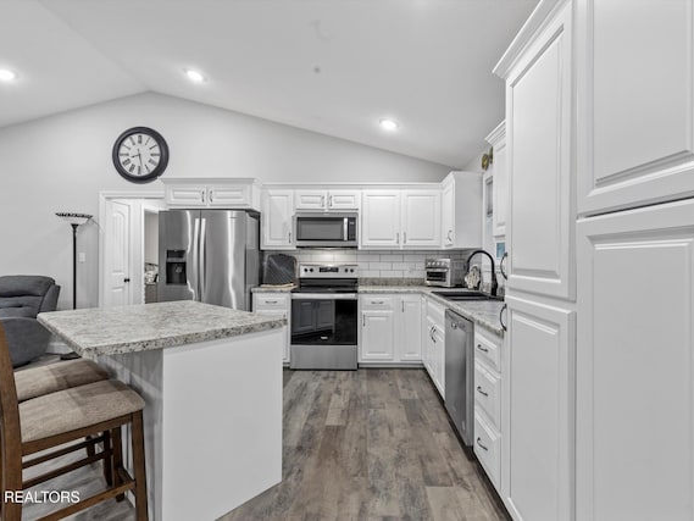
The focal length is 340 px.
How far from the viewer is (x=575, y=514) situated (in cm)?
104

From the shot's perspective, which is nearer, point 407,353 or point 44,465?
point 44,465

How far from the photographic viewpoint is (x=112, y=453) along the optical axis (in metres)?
1.63

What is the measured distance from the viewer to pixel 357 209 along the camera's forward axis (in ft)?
13.3

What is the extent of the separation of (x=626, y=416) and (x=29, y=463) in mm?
2220

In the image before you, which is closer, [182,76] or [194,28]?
[194,28]

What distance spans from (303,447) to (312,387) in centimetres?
106

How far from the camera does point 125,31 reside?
315cm

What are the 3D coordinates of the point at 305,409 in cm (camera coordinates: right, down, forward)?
(-34, 123, 279)

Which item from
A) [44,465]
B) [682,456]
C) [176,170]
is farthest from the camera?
[176,170]

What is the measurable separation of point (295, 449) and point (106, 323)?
1351 millimetres

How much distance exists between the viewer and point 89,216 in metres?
4.42

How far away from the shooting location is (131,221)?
4.90 m

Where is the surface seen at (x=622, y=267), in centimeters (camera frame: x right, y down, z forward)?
(70, 2, 82)

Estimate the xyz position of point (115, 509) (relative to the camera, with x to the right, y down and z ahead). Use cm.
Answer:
(-112, 121, 168)

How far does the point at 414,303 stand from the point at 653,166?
10.3ft

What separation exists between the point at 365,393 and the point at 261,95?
10.7 ft

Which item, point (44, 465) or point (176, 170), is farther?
point (176, 170)

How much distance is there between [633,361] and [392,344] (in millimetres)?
3080

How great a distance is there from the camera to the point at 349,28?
7.27ft

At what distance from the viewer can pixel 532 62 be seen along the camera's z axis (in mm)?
1306

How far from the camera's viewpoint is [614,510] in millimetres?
863

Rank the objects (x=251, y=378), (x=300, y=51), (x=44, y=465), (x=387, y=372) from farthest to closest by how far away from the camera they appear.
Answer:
(x=387, y=372)
(x=300, y=51)
(x=44, y=465)
(x=251, y=378)
